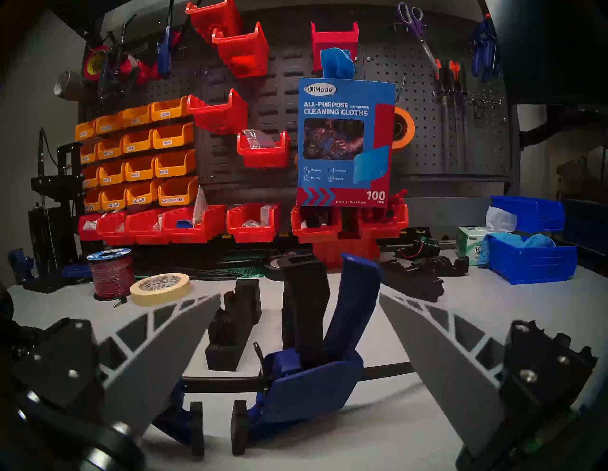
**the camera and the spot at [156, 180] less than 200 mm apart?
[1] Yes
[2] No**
2

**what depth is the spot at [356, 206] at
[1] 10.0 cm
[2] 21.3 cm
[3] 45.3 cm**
3

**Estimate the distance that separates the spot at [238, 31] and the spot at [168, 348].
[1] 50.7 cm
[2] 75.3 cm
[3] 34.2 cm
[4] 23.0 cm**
2

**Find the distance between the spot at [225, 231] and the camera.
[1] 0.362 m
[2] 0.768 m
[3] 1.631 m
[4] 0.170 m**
2

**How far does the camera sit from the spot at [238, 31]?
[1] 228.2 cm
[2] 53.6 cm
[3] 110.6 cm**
2

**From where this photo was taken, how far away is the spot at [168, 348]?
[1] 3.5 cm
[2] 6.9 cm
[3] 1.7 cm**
2

